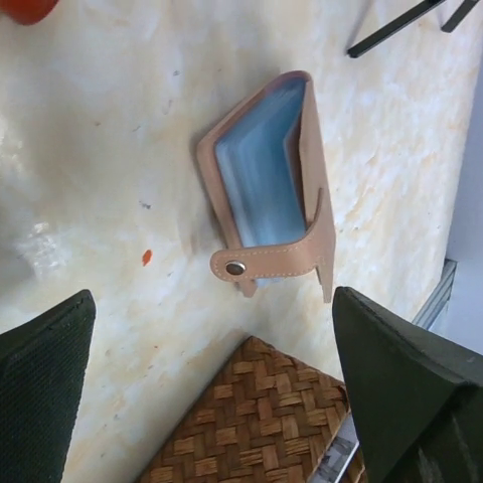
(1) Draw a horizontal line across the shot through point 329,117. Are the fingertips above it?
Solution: no
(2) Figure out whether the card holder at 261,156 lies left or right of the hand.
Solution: right
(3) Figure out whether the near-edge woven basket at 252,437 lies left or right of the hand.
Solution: right
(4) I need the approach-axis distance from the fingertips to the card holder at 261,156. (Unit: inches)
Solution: 3.3
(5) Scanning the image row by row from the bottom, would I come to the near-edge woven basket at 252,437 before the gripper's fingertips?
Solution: yes
